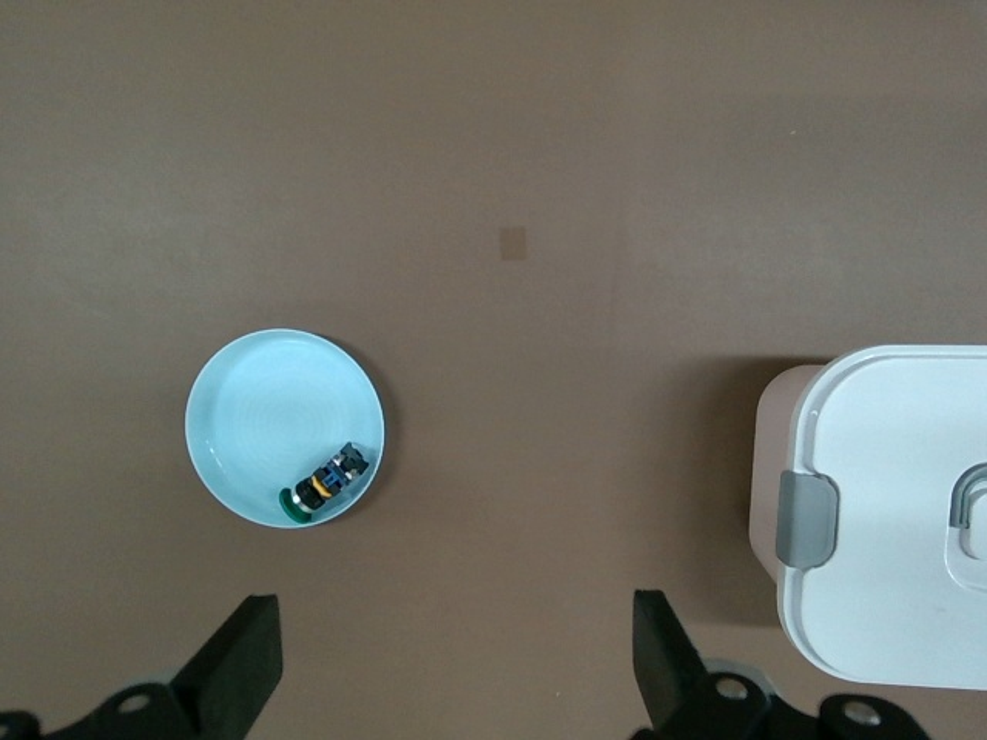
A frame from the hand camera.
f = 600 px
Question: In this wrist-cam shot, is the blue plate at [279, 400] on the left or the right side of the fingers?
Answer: It's left for the blue plate at [279, 400].

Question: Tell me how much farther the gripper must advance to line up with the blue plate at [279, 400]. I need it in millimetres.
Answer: About 400 millimetres.

